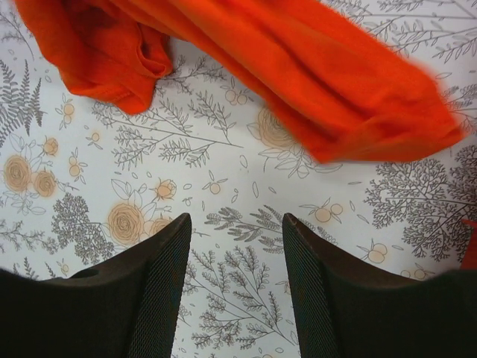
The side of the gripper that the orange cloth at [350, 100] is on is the right.
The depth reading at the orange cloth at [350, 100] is 20 cm.
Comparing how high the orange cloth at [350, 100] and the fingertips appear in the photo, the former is higher.
